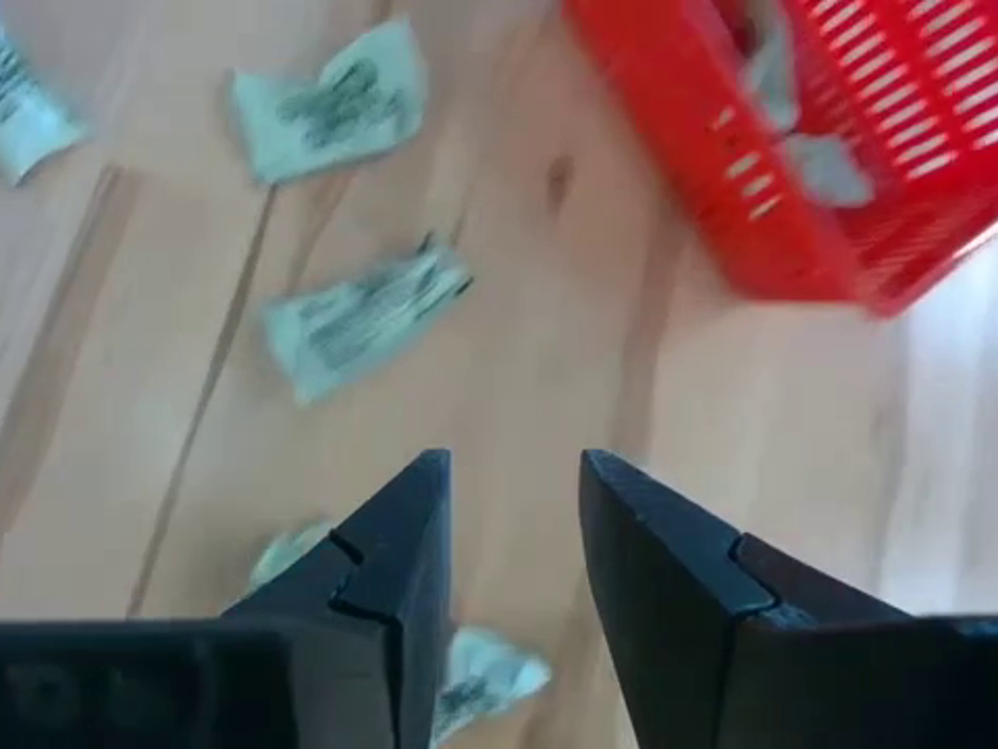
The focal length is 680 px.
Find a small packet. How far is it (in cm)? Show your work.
Position in the image: (314, 125)
Edge pixels: (244, 135), (425, 74)
Apparent size = √((425 − 244)² + (135 − 74)²) = 191 px
True size ≈ 5.5 cm
Depth = focal length × true size / apparent size = 680 × 5.5 / 191 = 19.6 cm
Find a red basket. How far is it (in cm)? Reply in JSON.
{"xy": [930, 82], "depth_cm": 22.9}
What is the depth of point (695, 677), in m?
0.065
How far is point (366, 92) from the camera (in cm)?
19.7
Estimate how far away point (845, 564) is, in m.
0.229
